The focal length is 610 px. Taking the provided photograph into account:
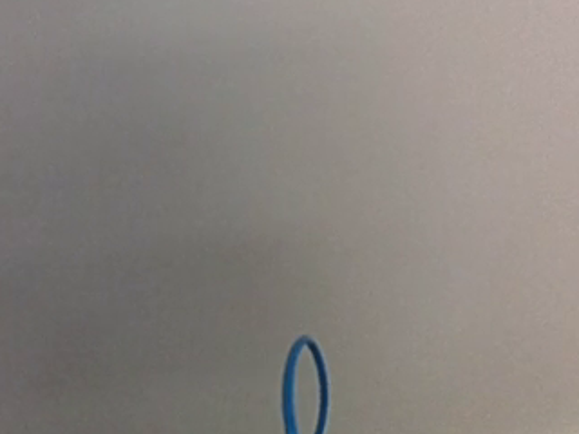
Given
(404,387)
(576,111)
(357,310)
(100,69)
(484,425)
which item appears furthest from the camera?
(484,425)

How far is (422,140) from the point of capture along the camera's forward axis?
35.3cm

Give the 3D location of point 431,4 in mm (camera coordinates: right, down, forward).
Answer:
(77, -114, 309)

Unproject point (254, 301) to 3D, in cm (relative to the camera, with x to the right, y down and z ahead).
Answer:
(-2.3, 5.6, 40.1)

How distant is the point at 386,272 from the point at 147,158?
173mm

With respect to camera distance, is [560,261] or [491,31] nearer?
[491,31]

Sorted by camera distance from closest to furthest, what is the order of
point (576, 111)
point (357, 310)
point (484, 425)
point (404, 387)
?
point (576, 111) < point (357, 310) < point (404, 387) < point (484, 425)

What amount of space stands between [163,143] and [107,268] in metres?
0.094

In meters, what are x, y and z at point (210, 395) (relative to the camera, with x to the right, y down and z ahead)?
(-0.059, 0.134, 0.443)

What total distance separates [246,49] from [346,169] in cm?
9.3

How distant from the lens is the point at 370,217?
37.7 centimetres

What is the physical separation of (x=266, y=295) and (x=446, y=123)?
0.159 m

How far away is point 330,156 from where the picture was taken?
0.351 meters

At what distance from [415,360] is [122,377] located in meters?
0.220

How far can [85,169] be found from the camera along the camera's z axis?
0.334 m

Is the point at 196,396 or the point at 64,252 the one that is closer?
the point at 64,252

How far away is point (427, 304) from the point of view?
42.3cm

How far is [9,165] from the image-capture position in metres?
0.326

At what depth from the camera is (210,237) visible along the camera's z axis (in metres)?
0.370

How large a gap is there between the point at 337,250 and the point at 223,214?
0.255ft

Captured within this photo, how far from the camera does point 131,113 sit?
32.1 centimetres

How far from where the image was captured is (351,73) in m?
0.325

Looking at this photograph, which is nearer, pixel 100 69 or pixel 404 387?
pixel 100 69
